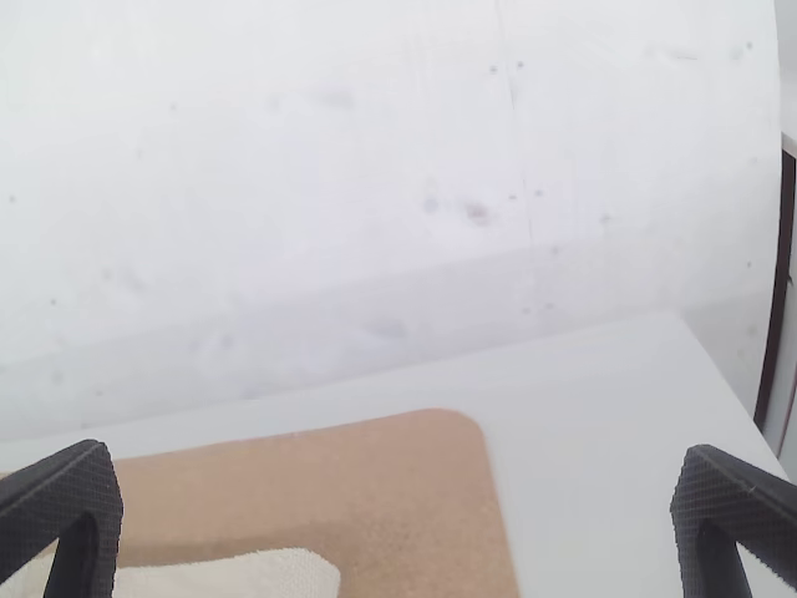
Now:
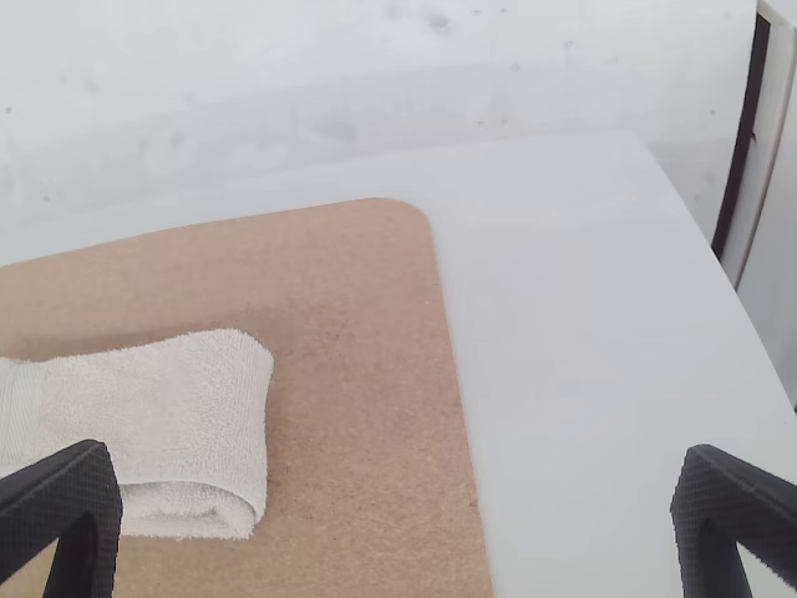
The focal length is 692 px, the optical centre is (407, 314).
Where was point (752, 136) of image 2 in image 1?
[789, 279]
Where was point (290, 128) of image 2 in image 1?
[340, 329]
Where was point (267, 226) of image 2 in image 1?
[325, 440]
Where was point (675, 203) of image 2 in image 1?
[716, 380]
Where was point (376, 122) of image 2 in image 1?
[424, 319]
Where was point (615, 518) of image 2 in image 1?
out of view
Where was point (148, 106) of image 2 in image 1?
[196, 307]
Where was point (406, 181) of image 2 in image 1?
[457, 389]
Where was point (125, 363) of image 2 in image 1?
[196, 576]
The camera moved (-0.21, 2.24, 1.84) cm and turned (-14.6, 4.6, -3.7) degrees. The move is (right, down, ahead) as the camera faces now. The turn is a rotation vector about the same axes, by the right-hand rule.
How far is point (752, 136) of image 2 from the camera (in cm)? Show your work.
Match in image 1: (789, 279)
Lens distortion: too large to triangulate
Depth by eye: about 83.9 cm
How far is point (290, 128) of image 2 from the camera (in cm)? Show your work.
Match in image 1: (340, 329)
Lens distortion: too large to triangulate
Depth by eye: about 78.2 cm
